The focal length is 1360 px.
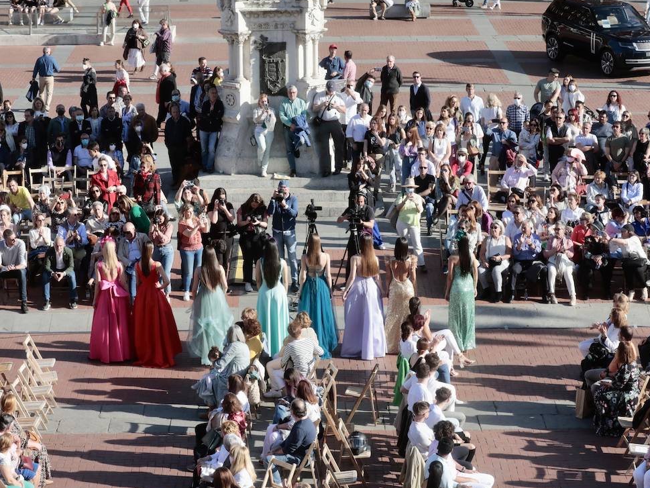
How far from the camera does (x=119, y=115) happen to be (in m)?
24.4

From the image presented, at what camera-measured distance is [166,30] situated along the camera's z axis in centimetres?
3217

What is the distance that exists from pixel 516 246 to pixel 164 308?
5349mm

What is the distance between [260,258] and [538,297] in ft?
13.6

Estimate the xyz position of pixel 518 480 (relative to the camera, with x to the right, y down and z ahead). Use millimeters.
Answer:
(2072, 2526, 14587)

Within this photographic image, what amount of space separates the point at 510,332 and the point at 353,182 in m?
4.52

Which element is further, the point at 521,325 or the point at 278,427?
the point at 521,325

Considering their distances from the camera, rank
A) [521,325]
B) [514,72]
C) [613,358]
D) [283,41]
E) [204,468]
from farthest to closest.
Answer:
[514,72]
[283,41]
[521,325]
[613,358]
[204,468]

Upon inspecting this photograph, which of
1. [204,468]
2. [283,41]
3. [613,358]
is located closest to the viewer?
[204,468]

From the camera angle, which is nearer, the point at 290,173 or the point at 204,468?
the point at 204,468

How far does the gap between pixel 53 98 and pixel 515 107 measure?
453 inches

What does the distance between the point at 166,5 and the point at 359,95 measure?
1951cm

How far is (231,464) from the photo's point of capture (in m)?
12.9

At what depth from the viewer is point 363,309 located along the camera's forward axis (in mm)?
17407

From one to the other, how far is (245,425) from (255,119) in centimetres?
984

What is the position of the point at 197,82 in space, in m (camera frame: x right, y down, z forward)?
(-2.41, -3.04, 25.66)

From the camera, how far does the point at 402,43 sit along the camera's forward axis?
3814 cm

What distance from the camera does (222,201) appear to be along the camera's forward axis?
794 inches

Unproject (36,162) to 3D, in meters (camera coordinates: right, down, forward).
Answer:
(-5.21, -1.48, 24.42)

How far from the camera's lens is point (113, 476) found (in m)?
14.6

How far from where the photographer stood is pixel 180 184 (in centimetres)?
2413

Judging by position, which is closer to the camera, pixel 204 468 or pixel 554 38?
pixel 204 468

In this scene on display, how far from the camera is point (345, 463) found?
1478 cm
